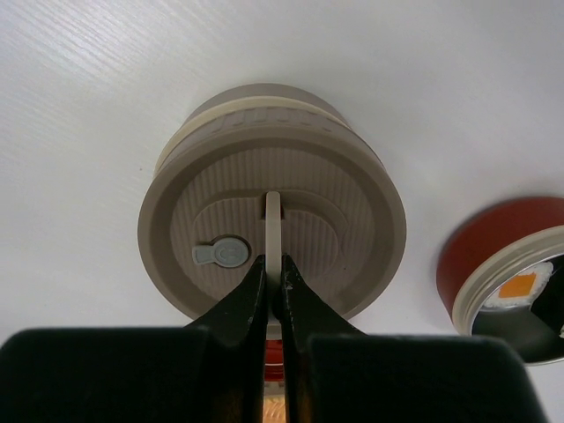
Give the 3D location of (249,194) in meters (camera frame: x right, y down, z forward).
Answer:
(-0.013, -0.008, 0.141)

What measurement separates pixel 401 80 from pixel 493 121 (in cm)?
6.2

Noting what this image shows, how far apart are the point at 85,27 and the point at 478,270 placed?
0.249 meters

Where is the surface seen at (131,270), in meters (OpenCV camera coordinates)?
(-0.110, 0.041, 0.251)

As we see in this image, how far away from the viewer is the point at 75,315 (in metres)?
0.276

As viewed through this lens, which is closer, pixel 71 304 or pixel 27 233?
pixel 27 233

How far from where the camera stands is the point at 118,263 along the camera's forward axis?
247mm

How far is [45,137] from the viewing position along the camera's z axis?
19.5cm

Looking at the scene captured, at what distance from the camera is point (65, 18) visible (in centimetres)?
16.3

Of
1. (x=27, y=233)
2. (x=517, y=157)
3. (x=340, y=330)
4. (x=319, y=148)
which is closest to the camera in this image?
(x=340, y=330)

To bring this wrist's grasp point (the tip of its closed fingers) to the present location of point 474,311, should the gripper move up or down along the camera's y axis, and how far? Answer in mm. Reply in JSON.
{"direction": "down", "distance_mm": 39}

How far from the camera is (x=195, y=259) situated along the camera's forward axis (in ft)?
0.502

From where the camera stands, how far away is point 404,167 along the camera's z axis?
21.2 centimetres

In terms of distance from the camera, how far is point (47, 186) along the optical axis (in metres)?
0.212

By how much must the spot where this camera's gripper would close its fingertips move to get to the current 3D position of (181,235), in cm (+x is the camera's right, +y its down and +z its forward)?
(-4.0, -1.1, 0.3)

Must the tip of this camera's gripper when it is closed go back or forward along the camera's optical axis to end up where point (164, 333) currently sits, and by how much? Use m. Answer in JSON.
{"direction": "back", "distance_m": 0.115}

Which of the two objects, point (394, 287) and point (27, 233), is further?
point (394, 287)

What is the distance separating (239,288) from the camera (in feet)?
0.348

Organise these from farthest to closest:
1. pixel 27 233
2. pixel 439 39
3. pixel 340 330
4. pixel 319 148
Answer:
pixel 27 233, pixel 439 39, pixel 319 148, pixel 340 330

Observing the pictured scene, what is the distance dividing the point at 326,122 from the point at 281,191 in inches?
1.27

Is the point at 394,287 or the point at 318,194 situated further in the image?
the point at 394,287

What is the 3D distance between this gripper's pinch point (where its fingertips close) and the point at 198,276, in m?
0.038

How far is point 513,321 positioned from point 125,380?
30.7 cm

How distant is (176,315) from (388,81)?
0.752ft

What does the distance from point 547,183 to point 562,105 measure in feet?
0.172

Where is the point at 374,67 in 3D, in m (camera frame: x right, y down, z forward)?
(0.049, -0.077, 0.179)

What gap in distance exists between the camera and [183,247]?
154 millimetres
